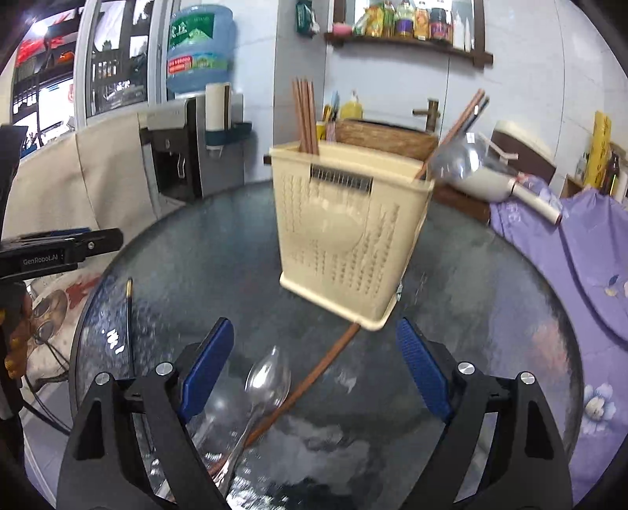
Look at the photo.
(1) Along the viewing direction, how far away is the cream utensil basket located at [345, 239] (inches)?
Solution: 7.9 inches
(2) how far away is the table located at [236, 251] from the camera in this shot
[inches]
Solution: 13.3 inches
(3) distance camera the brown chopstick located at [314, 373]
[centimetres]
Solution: 18.8 centimetres
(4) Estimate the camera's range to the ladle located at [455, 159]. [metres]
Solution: 0.151 metres
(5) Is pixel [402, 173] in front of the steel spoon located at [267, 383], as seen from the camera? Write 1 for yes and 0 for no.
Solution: 0
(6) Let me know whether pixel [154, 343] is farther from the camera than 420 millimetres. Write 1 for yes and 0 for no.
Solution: 0
